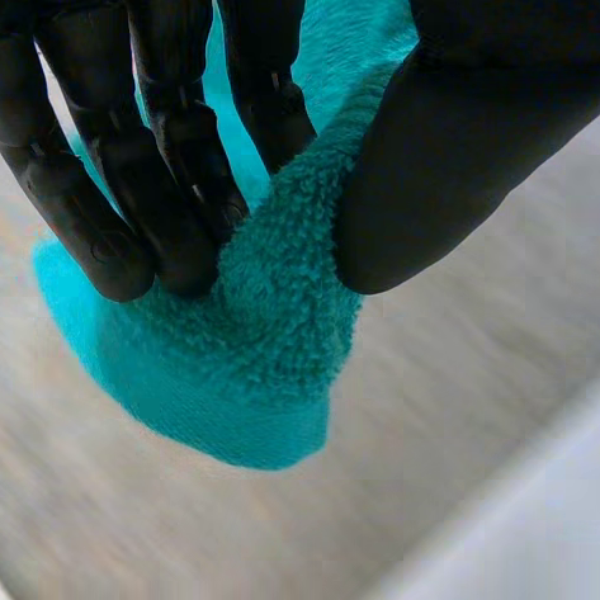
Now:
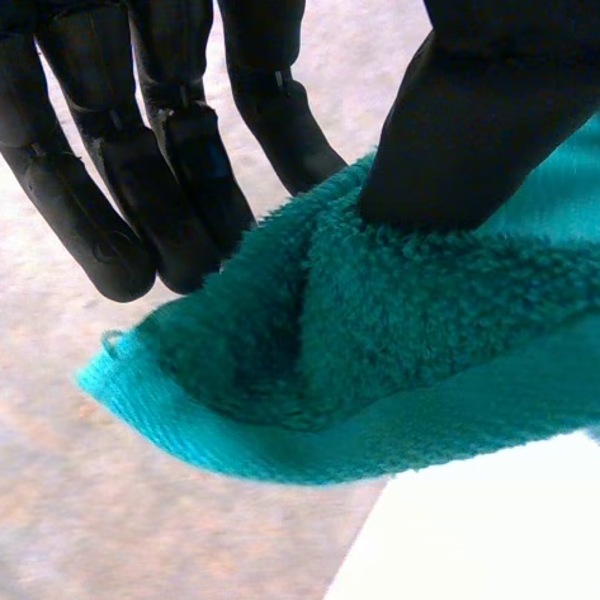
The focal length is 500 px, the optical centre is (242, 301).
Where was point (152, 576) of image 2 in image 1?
[170, 490]
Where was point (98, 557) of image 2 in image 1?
[117, 450]
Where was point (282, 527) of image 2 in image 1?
[331, 483]
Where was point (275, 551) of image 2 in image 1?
[317, 508]
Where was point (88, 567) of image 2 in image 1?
[104, 457]
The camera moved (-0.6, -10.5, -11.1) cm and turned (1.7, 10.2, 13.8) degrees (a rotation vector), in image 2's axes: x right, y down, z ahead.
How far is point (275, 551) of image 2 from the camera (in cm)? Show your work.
Match in image 1: (317, 508)
Lens distortion: small
Without the rotation = (317, 508) rotated by (-1.7, -10.2, -13.8) degrees = (277, 508)
Shift in y = 508 - 551 = -43 px
Pixels from centre = 508 - 301 = 207 px
Depth = (focal length × move down - pixels from centre × move ahead) / shift = (500 × (-10.5) - 207 × (-11.1)) / (-43) = (-5250 - (-2297.7)) / (-43) = -2952.3 / (-43) = 68.7 cm
